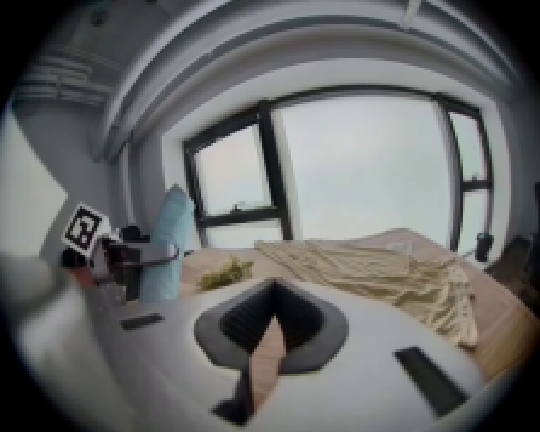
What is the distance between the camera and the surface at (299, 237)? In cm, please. 102.9
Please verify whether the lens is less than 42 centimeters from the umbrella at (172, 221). yes
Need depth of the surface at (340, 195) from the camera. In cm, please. 89.1
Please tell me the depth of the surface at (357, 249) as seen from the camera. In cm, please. 46.6
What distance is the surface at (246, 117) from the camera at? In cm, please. 90.8
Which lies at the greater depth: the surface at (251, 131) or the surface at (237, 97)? surface at (251, 131)
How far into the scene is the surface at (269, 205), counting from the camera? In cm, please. 103.3
